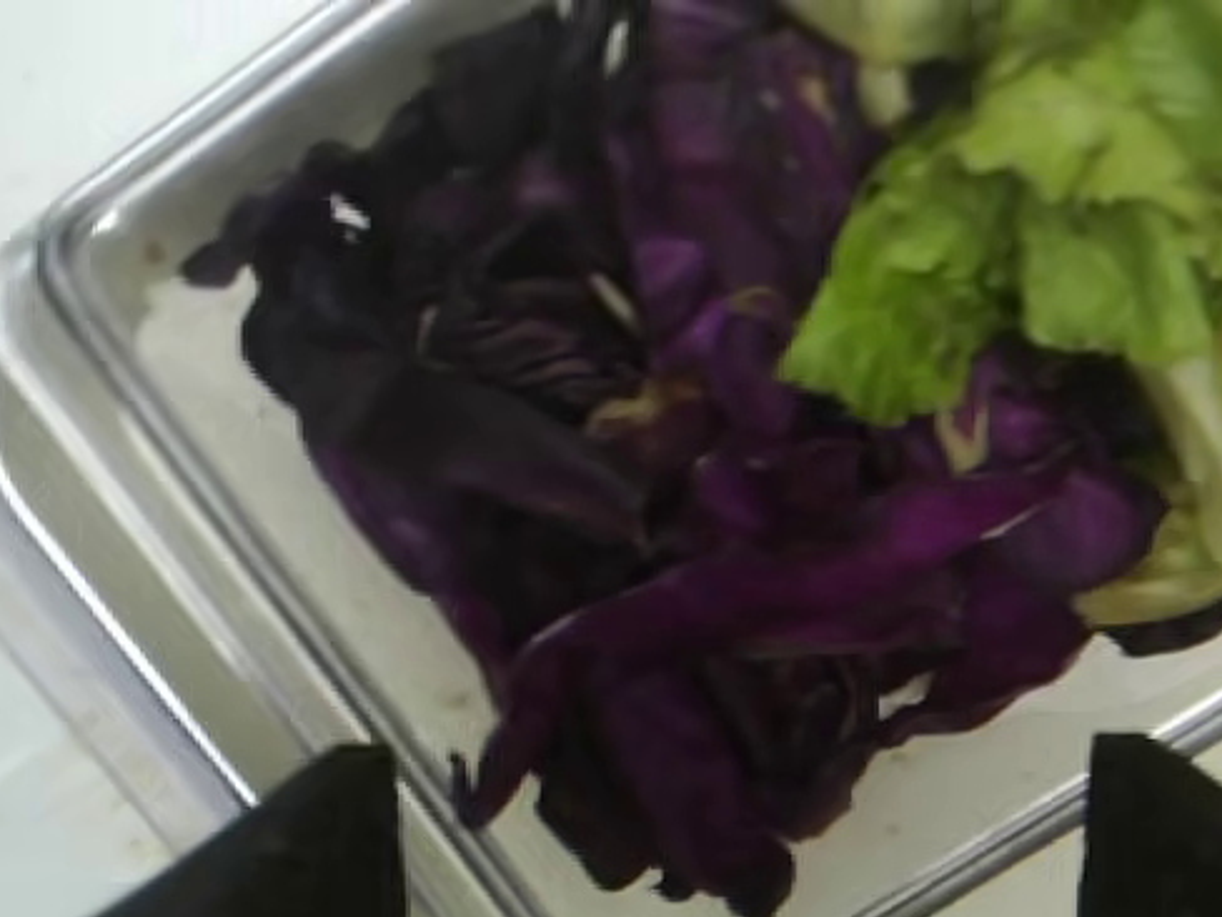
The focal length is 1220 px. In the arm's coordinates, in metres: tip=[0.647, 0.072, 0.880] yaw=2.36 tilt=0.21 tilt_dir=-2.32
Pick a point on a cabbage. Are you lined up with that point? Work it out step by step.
Cabbage: at (704, 575)
Going straight down, the gripper lands at: (739, 670)
Error right in the image ≈ -0.005 m
Error up in the image ≈ 0.016 m
Image right, in the arm's axes = (cos(yaw), sin(yaw)) = (cos(2.36), sin(2.36)) = (-0.710, 0.704)
Image up, in the arm's axes = (-sin(yaw), cos(yaw)) = (-0.704, -0.710)
Move = error right · image right + error up · image up = -0.005 · (-0.710, 0.704) + 0.016 · (-0.704, -0.710) = (-0.008, -0.015) m
New position = tip + move = (0.647, 0.072) + (-0.008, -0.015) = (0.639, 0.057) m
Distance to move = √((-0.008)² + (-0.015)²) = 0.017 m
Lined up (within 0.02 m)? 0.017 < 0.02, so yes
